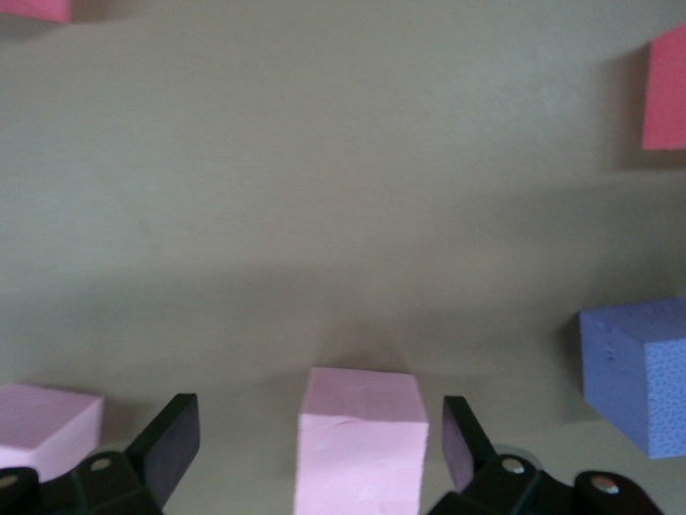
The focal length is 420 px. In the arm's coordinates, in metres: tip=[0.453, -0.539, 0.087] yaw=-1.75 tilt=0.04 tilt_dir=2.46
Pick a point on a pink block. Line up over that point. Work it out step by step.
Pink block: at (359, 440)
Where the gripper would land: (332, 345)
Offset right in the image ≈ 0.015 m
Offset up in the image ≈ -0.027 m
Image right, in the arm's axes = (cos(yaw), sin(yaw)) = (cos(-1.75), sin(-1.75)) = (-0.178, -0.984)
Image up, in the arm's axes = (-sin(yaw), cos(yaw)) = (0.984, -0.178)
Move = offset right × image right + offset up × image up = 0.015 × (-0.178, -0.984) + (-0.027) × (0.984, -0.178) = (-0.029, -0.010) m
New position = tip + move = (0.453, -0.539) + (-0.029, -0.010) = (0.424, -0.549) m
Length of the move = √((-0.029)² + (-0.010)²) = 0.031 m
Already lined up (within 0.02 m)? 0.031 ≥ 0.02, so no
